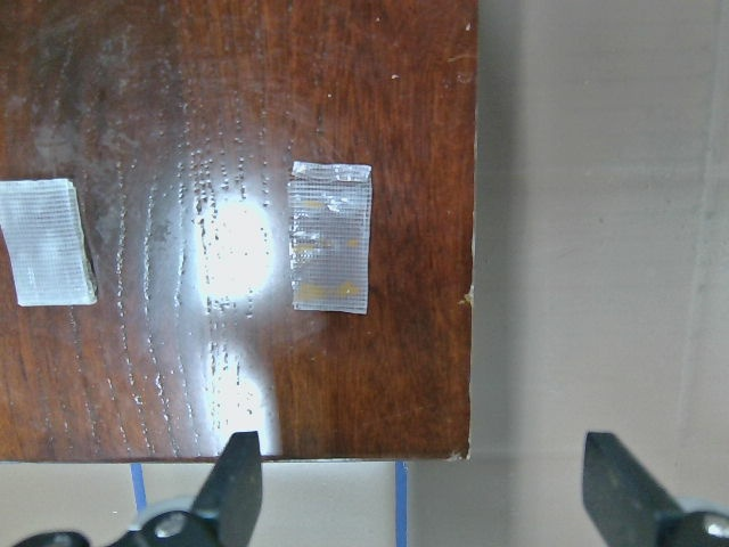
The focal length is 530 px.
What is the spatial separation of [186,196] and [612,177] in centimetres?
32.5

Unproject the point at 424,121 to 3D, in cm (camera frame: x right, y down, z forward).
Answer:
(1.9, -5.8, 20.5)

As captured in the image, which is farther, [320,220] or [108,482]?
[108,482]

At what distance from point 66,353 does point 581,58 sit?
377 millimetres

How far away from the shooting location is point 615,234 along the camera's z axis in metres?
0.417

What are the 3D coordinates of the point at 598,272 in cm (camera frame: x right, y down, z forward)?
(17.9, 0.1, 42.5)

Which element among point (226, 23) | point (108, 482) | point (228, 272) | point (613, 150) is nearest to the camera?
point (226, 23)

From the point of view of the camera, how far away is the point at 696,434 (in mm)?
463

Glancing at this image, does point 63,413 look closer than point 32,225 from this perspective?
No

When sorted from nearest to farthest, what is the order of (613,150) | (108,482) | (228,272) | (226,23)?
(226,23), (228,272), (613,150), (108,482)

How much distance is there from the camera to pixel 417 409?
0.231m

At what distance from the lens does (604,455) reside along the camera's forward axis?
128 millimetres

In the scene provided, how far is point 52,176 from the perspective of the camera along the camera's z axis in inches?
8.41

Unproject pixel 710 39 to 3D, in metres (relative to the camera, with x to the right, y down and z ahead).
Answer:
(0.243, -0.168, 0.383)

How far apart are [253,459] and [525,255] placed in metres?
0.334

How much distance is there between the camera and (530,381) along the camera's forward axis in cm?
44.9

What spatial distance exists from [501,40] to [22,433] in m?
0.378

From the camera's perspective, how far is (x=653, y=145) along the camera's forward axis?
401 mm

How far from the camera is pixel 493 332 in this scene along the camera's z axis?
440 mm

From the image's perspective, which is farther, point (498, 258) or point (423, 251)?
point (498, 258)

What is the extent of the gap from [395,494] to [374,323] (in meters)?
0.301

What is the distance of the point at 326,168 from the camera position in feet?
0.686

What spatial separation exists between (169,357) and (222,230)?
0.199ft
